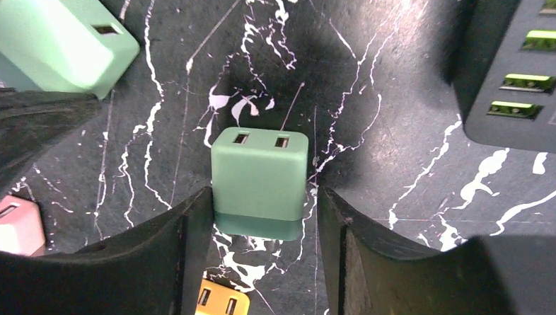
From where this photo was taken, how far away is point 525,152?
13.2 centimetres
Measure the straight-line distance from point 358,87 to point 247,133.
5.2 centimetres
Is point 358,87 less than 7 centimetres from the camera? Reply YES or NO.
NO
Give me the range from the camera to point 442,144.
13.6 centimetres
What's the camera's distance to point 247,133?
13.7 centimetres
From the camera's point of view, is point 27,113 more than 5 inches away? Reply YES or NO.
NO
